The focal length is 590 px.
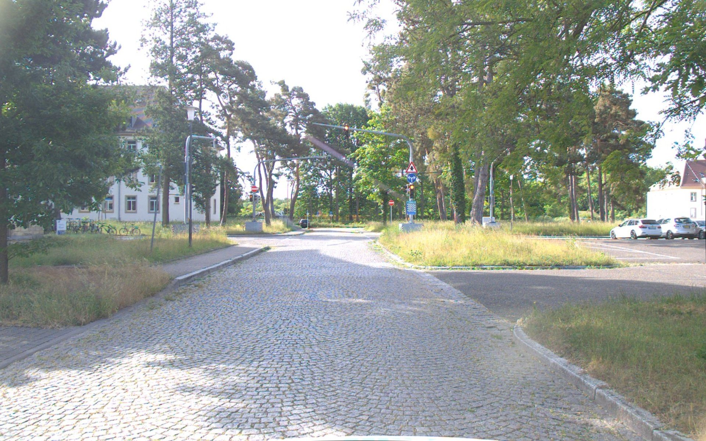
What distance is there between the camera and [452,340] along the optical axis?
25.1 feet

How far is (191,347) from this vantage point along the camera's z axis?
704 cm

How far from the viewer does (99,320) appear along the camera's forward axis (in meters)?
9.48

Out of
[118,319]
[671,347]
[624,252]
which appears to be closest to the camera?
[671,347]

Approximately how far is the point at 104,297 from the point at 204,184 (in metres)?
40.7

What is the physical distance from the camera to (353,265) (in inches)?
746

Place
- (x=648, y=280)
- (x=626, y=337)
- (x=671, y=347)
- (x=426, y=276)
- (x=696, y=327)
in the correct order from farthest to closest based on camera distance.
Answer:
(x=426, y=276), (x=648, y=280), (x=696, y=327), (x=626, y=337), (x=671, y=347)

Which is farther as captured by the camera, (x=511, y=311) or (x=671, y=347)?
(x=511, y=311)

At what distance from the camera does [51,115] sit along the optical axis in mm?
11399

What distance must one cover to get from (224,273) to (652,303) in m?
11.6

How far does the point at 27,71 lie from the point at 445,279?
1037 cm

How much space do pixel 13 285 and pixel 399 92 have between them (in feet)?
26.3

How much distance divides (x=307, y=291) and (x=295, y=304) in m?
1.70

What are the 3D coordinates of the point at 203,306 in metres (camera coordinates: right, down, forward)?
(-2.73, 1.51, 10.45)

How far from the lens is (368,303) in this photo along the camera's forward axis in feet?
34.9

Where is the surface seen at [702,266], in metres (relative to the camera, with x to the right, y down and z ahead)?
(10.79, 1.49, 18.61)

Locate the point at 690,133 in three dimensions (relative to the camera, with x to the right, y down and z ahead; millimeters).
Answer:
(4910, -1172, 8793)

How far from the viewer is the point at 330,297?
11.3 meters

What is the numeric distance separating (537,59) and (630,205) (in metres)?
3.34

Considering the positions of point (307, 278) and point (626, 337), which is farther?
point (307, 278)

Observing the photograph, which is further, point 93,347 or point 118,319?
point 118,319

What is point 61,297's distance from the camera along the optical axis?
985 centimetres

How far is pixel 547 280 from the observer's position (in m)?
14.2
